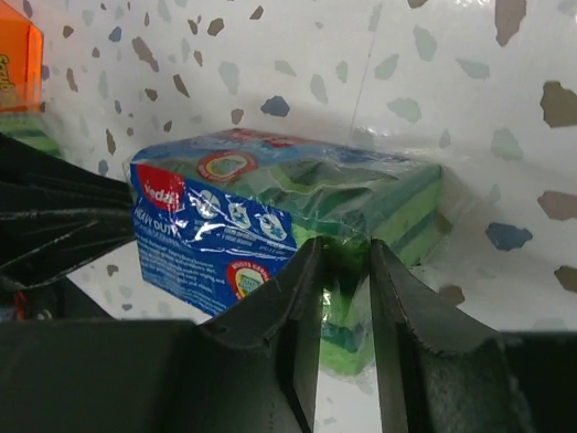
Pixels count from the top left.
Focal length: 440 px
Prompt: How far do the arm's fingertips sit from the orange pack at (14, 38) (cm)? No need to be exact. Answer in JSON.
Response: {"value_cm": 36}

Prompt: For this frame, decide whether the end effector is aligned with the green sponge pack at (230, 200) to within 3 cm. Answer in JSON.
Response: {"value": false}

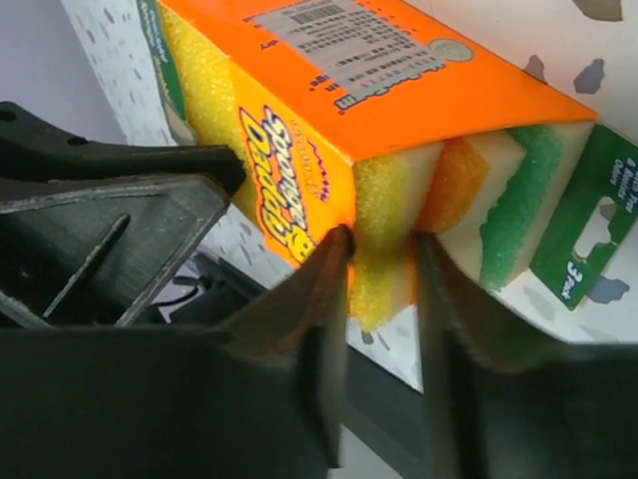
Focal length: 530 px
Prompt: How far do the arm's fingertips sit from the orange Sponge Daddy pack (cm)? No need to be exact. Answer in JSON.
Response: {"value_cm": 4}

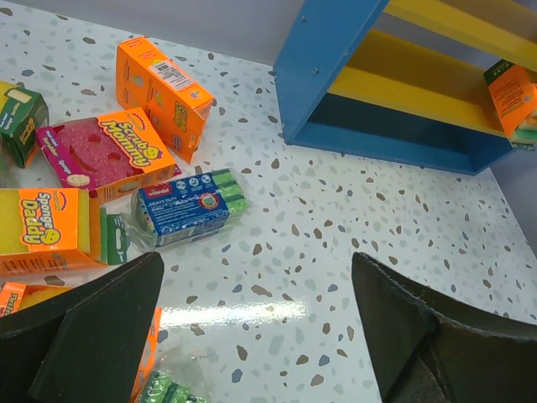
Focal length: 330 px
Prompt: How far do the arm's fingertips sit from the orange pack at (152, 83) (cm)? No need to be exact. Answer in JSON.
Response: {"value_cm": 36}

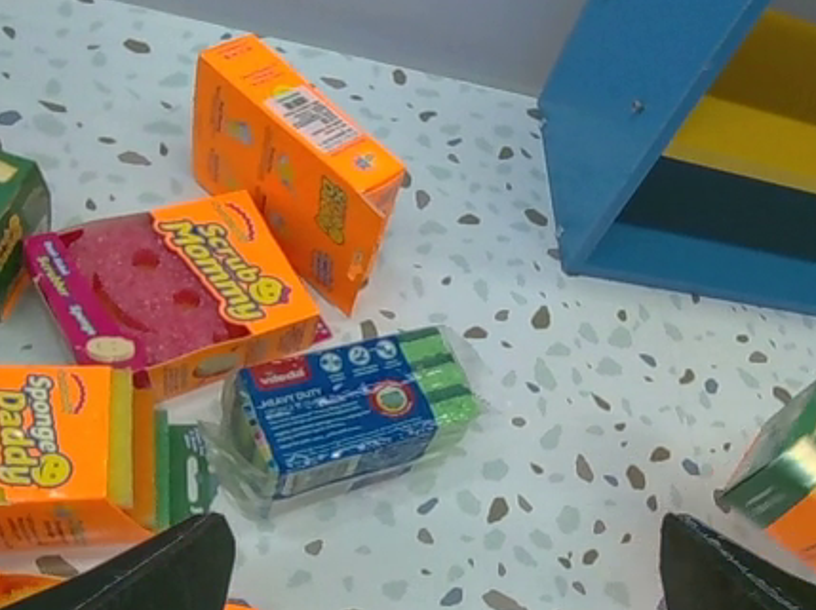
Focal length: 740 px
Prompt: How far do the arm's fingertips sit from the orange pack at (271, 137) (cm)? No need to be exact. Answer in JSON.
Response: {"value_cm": 36}

